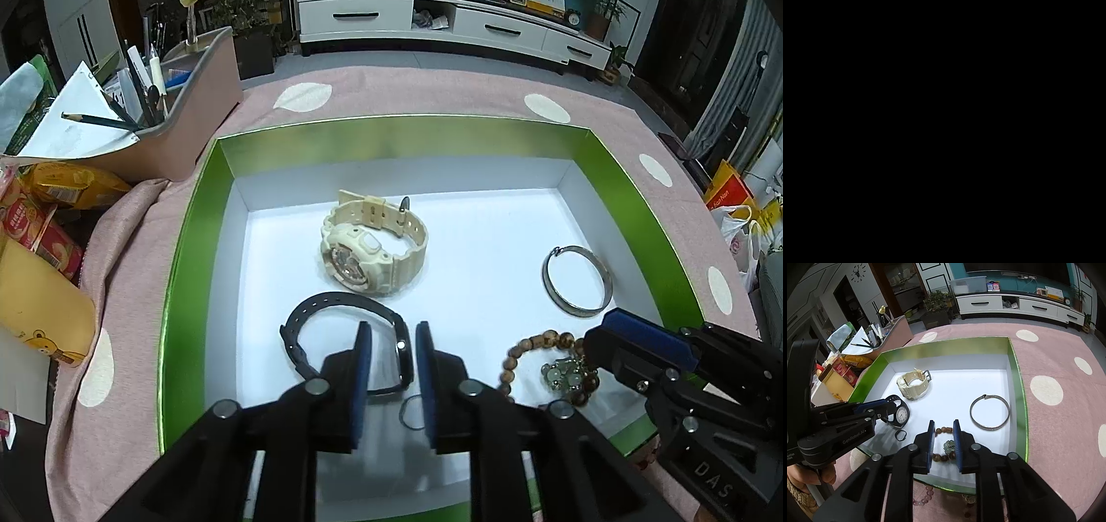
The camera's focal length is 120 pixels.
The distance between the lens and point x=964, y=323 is 145.4 centimeters.
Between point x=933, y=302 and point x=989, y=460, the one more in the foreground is point x=989, y=460.
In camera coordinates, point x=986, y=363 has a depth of 21.7 centimeters.
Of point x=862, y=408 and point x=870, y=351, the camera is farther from point x=870, y=351.
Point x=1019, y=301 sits 99.8 centimeters from the camera.
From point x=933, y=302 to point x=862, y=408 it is 187.4 centimeters.
